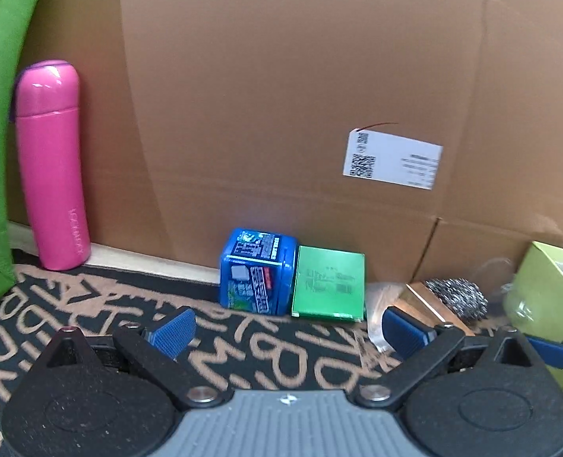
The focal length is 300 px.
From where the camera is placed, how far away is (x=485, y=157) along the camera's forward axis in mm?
213

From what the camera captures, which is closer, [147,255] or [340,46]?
[340,46]

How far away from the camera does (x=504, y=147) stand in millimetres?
206

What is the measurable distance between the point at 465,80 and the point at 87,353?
28.4 cm

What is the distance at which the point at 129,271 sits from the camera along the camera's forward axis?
0.251 m

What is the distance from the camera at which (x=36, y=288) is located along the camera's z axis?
0.198m

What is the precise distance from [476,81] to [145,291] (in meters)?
0.329

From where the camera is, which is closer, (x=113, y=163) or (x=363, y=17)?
(x=363, y=17)

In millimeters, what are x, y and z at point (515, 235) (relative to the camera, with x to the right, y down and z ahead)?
(249, 5, 247)

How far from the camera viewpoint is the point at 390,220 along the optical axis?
0.249 metres

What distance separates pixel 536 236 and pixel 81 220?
0.471m

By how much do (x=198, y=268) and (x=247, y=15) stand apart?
222mm

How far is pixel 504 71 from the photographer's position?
0.566 ft

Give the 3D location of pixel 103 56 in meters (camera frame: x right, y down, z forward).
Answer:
(-0.150, -0.145, 0.185)

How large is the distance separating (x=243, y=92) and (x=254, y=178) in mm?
70

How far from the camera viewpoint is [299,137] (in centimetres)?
21.9

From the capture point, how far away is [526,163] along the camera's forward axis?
0.688 feet

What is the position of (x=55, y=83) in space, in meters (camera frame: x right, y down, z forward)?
(-0.179, -0.116, 0.163)

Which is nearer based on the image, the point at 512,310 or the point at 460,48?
the point at 460,48

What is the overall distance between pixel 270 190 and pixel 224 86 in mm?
91

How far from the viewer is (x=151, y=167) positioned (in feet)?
0.764
